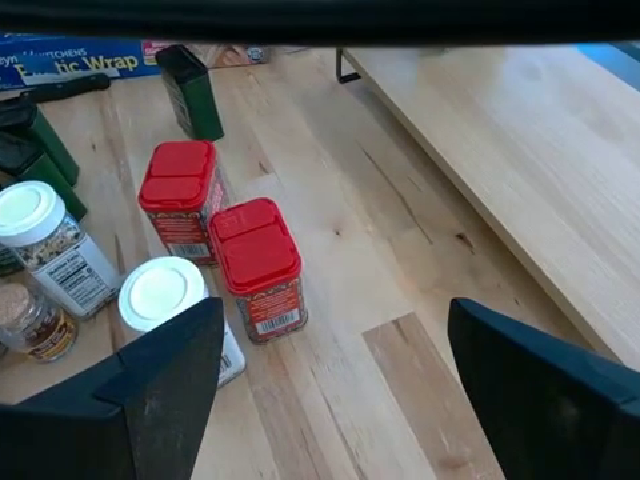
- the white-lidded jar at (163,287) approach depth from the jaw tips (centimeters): 10.4
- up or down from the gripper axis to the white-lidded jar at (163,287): down
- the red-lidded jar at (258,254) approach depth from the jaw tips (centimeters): 14.6
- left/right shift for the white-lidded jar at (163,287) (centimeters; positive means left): +8.0
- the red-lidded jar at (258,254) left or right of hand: left
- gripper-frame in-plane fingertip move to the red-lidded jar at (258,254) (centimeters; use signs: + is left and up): (+3.5, -4.2)
